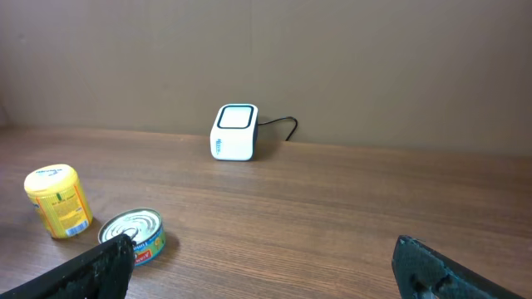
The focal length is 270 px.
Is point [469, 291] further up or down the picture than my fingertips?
In the picture, point [469, 291] appears further down.
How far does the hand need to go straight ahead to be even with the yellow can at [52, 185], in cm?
Looks like 21.3 centimeters.
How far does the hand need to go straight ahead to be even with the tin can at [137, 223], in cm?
Looks like 19.7 centimeters.
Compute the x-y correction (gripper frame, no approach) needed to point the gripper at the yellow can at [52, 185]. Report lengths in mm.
You'd move 267 millimeters left and 111 millimeters down.
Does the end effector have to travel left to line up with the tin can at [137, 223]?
yes
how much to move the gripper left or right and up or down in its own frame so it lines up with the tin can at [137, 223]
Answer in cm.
It's 16.1 centimeters left and 15.7 centimeters down in the gripper's frame.
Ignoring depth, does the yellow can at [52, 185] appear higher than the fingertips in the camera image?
Yes.
